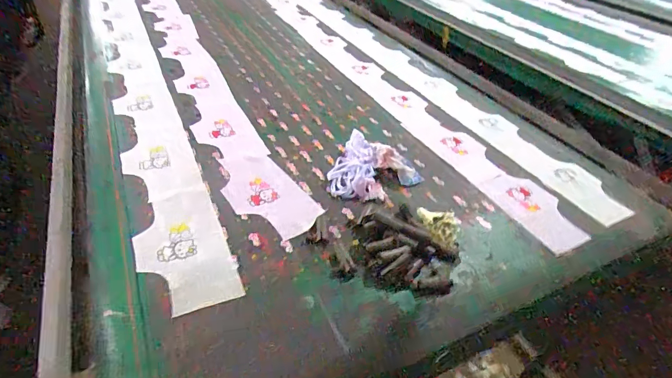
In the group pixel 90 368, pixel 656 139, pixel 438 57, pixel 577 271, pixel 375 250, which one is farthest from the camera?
pixel 438 57

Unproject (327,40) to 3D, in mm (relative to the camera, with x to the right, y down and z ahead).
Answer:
(-38, -696, 1814)

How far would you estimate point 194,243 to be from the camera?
71.8 cm

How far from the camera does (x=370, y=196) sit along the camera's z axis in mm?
857

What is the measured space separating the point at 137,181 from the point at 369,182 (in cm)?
51.1

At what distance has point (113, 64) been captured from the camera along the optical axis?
1311 mm

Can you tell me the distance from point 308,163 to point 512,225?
486mm

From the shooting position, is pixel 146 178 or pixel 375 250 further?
pixel 146 178

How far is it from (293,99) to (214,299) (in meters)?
0.747

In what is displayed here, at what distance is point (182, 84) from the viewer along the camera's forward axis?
1266 millimetres

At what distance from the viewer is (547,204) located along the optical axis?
2.932 ft

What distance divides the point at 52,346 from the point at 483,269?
712 millimetres

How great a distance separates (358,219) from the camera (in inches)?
30.97

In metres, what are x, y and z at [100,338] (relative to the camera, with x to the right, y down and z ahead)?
(-0.353, 0.225, 0.579)

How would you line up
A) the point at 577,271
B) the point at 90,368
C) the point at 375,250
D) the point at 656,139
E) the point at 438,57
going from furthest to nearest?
the point at 438,57
the point at 656,139
the point at 577,271
the point at 375,250
the point at 90,368

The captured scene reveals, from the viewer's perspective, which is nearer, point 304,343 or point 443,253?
point 304,343

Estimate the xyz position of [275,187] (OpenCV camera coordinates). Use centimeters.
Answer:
(-13.3, -0.3, 84.9)

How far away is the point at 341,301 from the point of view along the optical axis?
0.669m

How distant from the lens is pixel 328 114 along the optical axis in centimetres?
123.0

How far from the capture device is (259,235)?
743 millimetres

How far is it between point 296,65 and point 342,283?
3.171 ft

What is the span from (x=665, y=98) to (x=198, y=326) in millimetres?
1952
